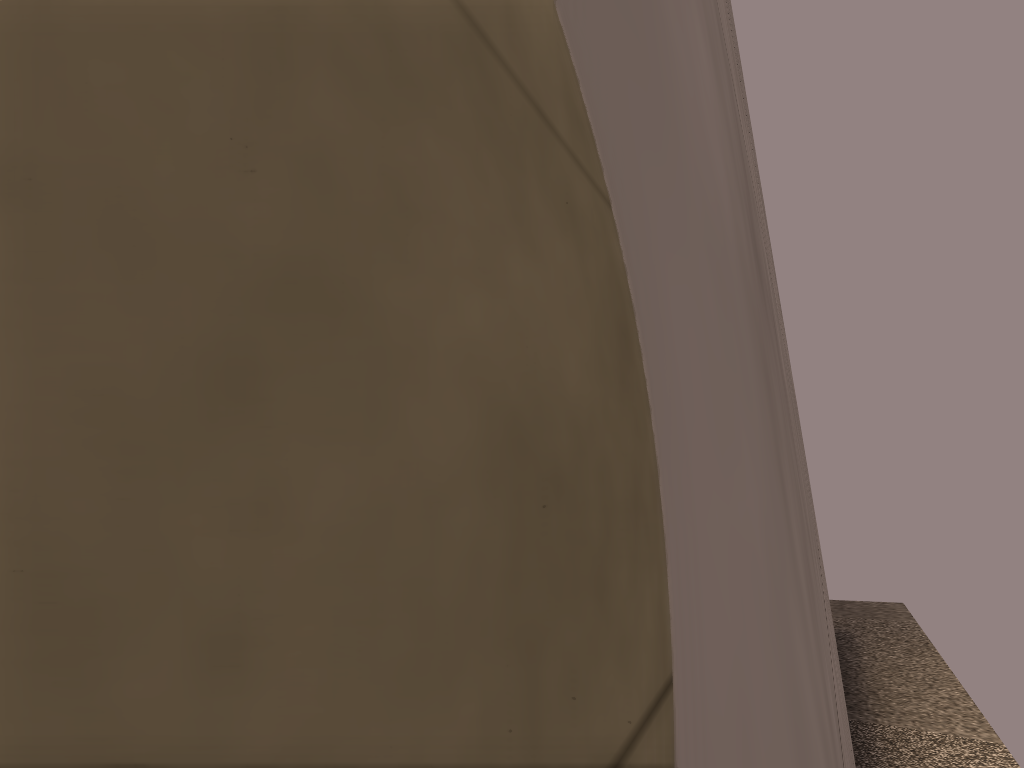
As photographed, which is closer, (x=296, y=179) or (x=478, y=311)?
(x=296, y=179)

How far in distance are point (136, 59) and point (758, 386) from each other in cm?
11.0

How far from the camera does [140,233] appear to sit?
0.081m

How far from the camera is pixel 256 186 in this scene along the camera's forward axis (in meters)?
0.101

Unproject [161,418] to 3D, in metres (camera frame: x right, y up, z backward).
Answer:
(-0.053, -0.005, -0.080)

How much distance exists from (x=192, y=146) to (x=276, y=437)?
53mm

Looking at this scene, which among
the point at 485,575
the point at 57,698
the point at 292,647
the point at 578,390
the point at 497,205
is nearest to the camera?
the point at 57,698

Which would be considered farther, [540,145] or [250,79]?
[540,145]

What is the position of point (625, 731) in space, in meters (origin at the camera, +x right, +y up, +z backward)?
(0.049, -0.149, -0.226)

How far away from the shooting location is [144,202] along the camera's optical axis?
8.3cm

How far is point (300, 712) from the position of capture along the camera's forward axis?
9.4 centimetres

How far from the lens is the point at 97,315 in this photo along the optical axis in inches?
2.94

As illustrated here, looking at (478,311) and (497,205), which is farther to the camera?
(497,205)

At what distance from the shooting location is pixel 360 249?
0.124 meters

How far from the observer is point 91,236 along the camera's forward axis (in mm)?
76

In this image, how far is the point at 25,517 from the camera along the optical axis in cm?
6.5

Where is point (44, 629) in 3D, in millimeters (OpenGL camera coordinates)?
(-57, -30, -65)

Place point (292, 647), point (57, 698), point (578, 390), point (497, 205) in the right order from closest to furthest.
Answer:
point (57, 698) < point (292, 647) < point (497, 205) < point (578, 390)

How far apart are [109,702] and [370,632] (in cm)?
4.8

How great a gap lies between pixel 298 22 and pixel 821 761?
0.172 metres

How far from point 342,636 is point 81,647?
0.045 meters

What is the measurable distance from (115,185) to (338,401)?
52mm

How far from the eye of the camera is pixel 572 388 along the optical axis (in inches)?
9.05
